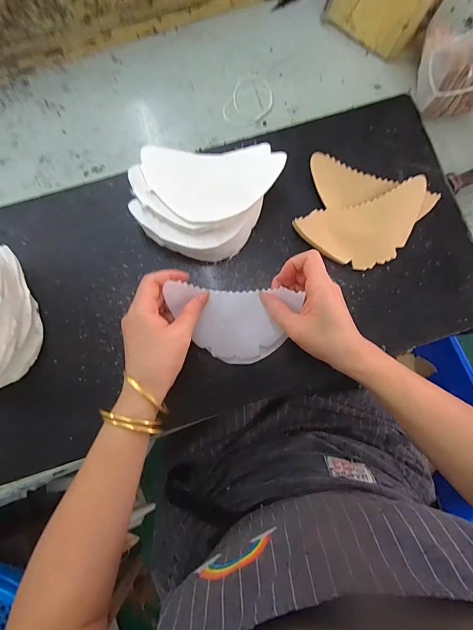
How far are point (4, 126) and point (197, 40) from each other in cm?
28.0

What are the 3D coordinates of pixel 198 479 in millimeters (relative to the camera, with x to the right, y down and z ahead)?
(-48, 209, 424)

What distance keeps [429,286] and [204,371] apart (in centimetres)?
29.6

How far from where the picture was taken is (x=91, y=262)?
376 millimetres

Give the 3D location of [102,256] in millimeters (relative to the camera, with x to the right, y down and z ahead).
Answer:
(-152, -66, 379)

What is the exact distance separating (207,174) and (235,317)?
0.506 ft

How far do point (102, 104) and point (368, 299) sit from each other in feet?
1.384

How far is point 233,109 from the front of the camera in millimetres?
442

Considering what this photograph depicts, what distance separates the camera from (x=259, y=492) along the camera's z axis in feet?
1.242

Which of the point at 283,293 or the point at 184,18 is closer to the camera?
the point at 283,293

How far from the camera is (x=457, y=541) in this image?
21.3cm

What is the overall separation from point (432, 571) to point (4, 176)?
57.0cm

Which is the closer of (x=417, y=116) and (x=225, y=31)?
(x=417, y=116)

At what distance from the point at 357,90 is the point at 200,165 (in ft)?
0.869

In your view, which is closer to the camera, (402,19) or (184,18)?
(402,19)

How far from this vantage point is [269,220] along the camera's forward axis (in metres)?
0.388

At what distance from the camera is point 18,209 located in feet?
1.264

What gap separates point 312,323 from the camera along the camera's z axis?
311 millimetres

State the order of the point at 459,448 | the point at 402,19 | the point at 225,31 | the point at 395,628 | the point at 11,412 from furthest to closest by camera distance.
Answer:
the point at 225,31 → the point at 402,19 → the point at 11,412 → the point at 459,448 → the point at 395,628

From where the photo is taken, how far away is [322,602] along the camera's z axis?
0.180 meters

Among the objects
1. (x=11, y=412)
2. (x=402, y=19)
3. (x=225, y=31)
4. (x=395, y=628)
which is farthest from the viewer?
(x=225, y=31)

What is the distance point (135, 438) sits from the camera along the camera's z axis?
0.295 metres

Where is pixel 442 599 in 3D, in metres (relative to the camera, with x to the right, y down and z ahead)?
(0.106, 0.147, 0.172)
